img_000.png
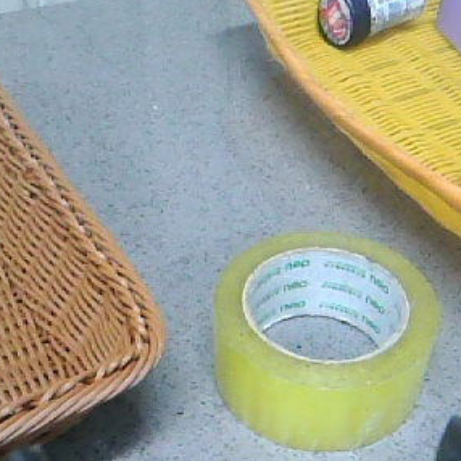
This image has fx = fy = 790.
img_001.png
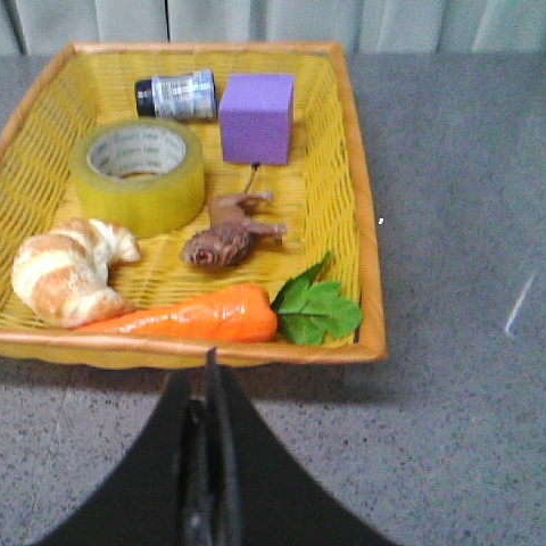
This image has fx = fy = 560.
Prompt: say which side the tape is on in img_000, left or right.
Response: Right.

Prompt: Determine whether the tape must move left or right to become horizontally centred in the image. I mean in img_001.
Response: Right.

